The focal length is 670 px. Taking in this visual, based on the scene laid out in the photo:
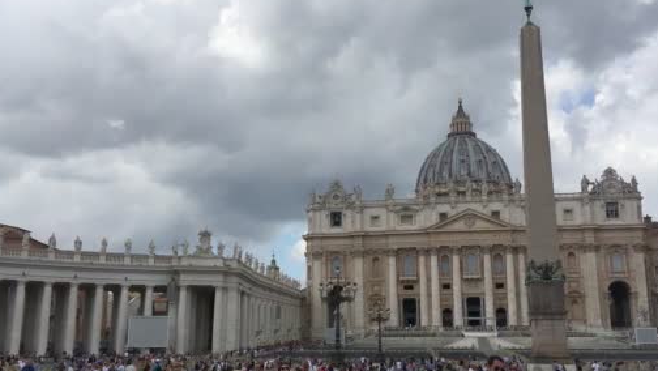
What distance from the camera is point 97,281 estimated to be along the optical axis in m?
45.0

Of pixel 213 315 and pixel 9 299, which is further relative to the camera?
pixel 213 315

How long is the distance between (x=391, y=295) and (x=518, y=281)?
14.7 metres

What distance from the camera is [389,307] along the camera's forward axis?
77.5 meters

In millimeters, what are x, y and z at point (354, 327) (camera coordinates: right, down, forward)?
(2901, 16083, 76173)

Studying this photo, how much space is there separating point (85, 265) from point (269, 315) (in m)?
25.2

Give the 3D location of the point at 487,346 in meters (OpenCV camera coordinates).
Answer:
(12.13, 12.33, 51.07)

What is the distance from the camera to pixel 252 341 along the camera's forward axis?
57.4m

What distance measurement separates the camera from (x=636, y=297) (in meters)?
74.2

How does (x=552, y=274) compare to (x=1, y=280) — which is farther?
(x=1, y=280)

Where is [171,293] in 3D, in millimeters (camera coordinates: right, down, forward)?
(-7111, 4875, 30541)

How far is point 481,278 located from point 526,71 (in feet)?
189

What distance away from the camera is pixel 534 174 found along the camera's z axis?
21.1m

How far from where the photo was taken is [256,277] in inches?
2287

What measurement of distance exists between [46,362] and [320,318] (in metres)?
44.7

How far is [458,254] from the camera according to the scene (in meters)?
77.1

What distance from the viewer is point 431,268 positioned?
3053 inches

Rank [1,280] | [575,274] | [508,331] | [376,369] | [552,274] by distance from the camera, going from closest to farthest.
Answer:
[552,274] < [376,369] < [1,280] < [508,331] < [575,274]

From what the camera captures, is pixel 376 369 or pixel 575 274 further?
pixel 575 274

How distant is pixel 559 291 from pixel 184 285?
3239 centimetres

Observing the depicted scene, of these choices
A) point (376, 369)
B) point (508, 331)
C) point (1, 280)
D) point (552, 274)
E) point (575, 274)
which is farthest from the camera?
point (575, 274)

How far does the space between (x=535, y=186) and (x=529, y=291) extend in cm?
330

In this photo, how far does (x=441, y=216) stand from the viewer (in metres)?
79.3
